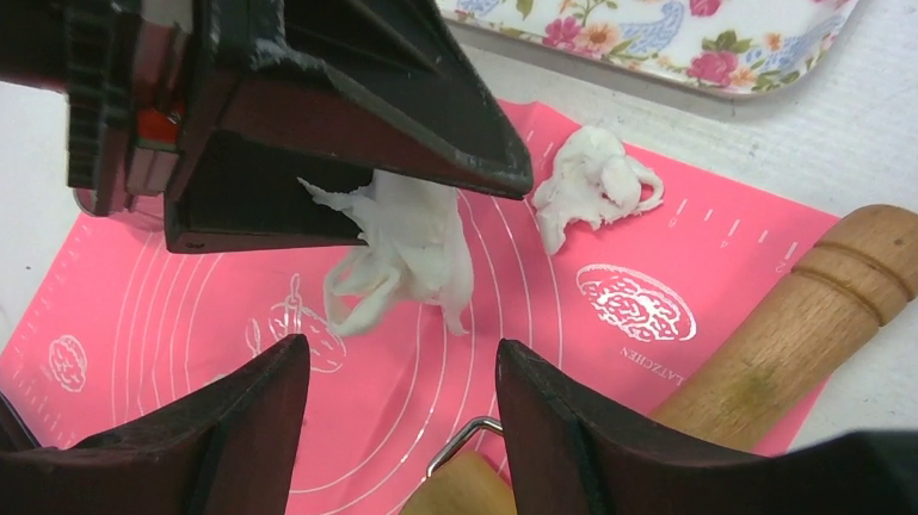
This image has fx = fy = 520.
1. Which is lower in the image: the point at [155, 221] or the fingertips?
The fingertips are lower in the image.
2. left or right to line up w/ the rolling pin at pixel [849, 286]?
Looks like right.
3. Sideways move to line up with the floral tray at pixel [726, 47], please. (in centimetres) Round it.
13 cm right, roughly.
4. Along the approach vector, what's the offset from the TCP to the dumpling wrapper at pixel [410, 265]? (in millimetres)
Looks like 24 mm.
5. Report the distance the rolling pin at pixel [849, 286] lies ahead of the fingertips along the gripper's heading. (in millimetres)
About 12 mm along the axis.
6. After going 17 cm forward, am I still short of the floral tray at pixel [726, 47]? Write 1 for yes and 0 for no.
0
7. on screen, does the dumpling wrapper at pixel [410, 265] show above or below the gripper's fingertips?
In the image, the dumpling wrapper at pixel [410, 265] is above the gripper's fingertips.
